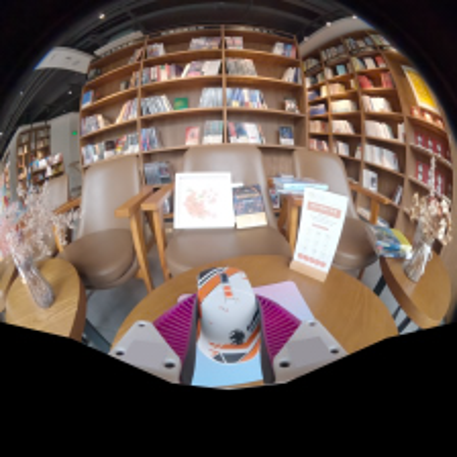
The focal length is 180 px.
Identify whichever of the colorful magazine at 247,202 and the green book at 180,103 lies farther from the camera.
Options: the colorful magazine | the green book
the green book

